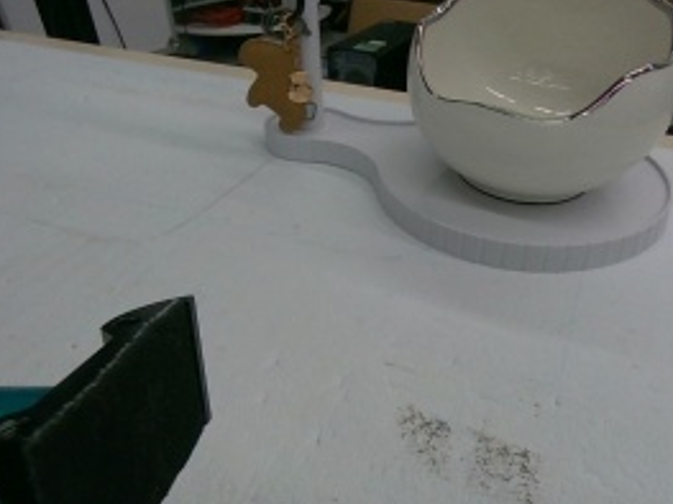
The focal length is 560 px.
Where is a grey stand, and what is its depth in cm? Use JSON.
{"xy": [528, 221], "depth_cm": 27.9}
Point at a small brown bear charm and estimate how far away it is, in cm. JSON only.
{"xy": [282, 80], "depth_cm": 32.9}
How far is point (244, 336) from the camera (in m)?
0.229
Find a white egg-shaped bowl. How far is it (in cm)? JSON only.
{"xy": [548, 88], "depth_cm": 32.3}
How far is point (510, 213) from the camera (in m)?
0.284
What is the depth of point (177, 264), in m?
0.266
